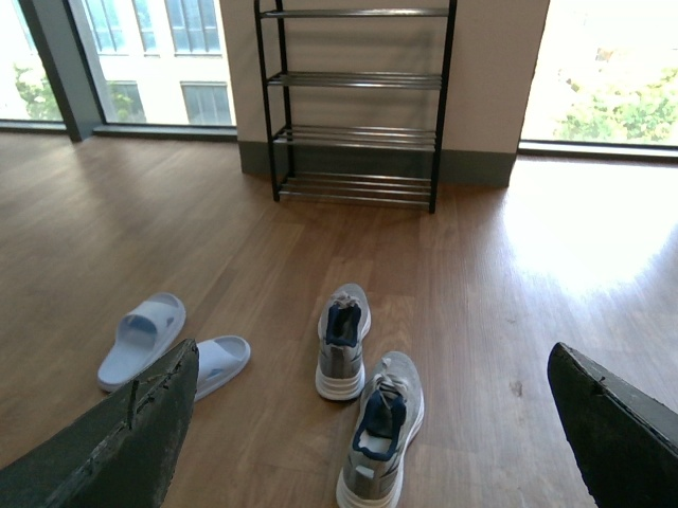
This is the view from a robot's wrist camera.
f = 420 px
If I'm looking through this camera, how far away is the spot at pixel (x=51, y=174)?
1.59 m
If I'm looking through this camera, how far away is the sneakers seen at (x=341, y=341)?
0.67 m
If I'm looking through this camera, how far away is the spot at pixel (x=286, y=145)?
1.53 m
If I'm looking through this camera, how far away is the spot at pixel (x=7, y=248)?
1.14 m
If I'm looking through this camera, how far away is the spot at pixel (x=527, y=249)?
1.12 m
